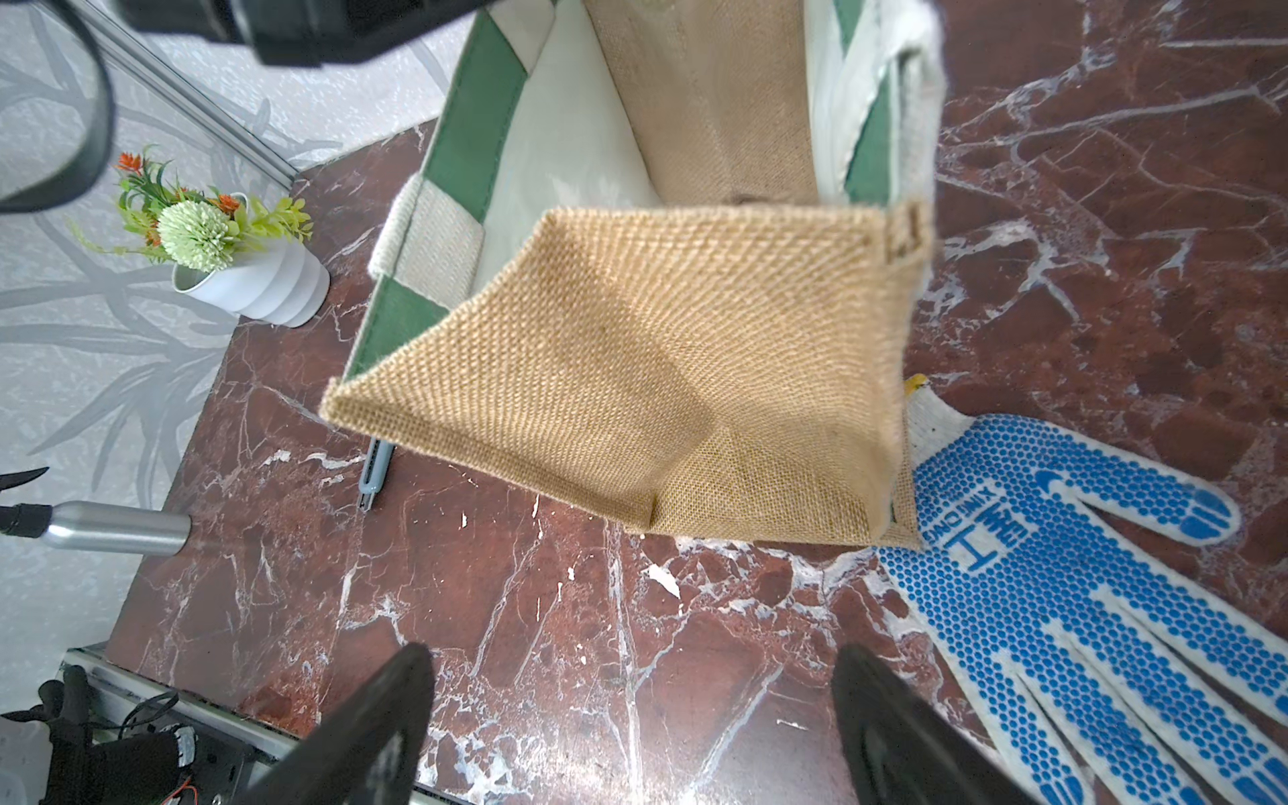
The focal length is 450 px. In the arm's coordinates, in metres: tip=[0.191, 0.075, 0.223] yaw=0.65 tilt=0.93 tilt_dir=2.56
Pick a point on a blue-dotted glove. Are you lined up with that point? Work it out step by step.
Blue-dotted glove: at (1066, 624)
Where the gripper would land if lowered vertically: (770, 627)
Offset right in the image ≈ 0.145 m
Offset up in the image ≈ 0.004 m
Image right, in the arm's axes = (cos(yaw), sin(yaw)) = (cos(0.65), sin(0.65)) = (0.796, 0.605)
Image up, in the arm's axes = (-sin(yaw), cos(yaw)) = (-0.605, 0.796)
Move = offset right × image right + offset up × image up = 0.145 × (0.796, 0.605) + 0.004 × (-0.605, 0.796) = (0.113, 0.091) m
Goal = tip + move = (0.191, 0.075) + (0.113, 0.091) = (0.304, 0.166) m
Length of the move = √(0.113² + 0.091²) = 0.145 m
Lined up (within 0.02 m)? 0.145 ≥ 0.02, so no
